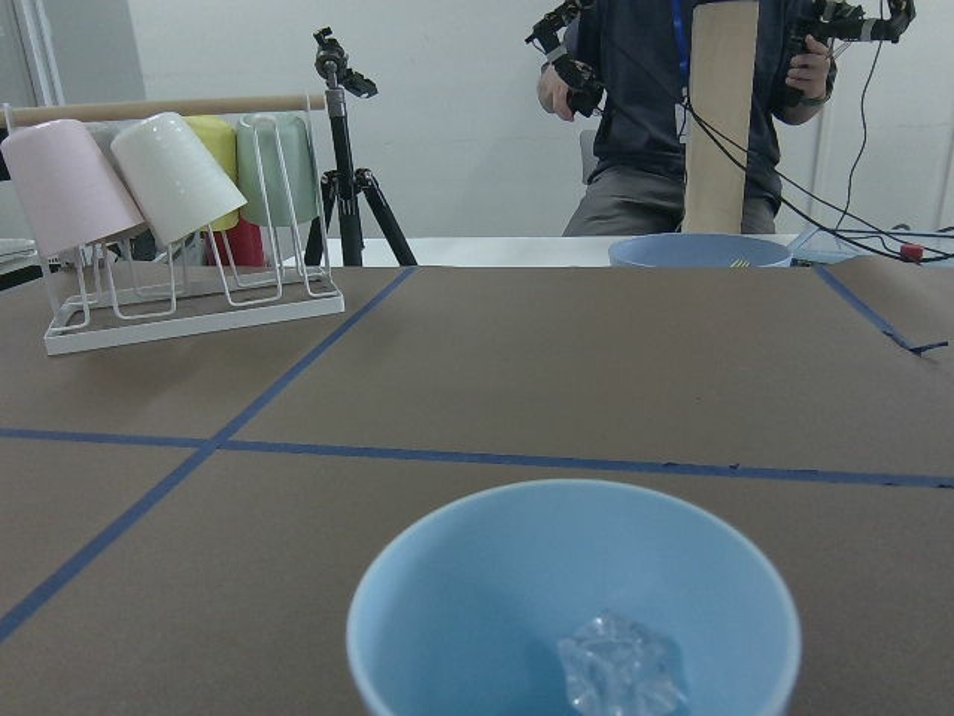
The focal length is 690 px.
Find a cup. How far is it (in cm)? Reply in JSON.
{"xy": [574, 598], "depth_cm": 20.3}
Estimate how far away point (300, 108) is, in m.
0.57
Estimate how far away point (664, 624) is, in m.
0.19
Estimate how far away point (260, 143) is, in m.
0.57
